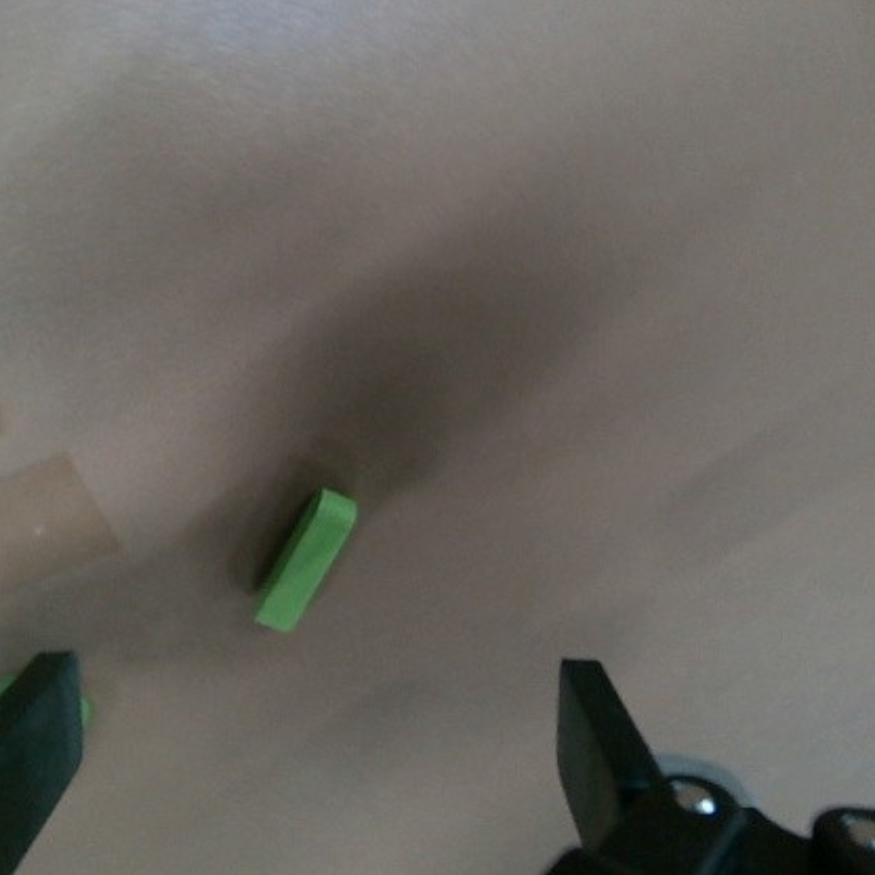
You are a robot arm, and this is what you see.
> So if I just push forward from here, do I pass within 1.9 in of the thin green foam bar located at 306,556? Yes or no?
Yes.
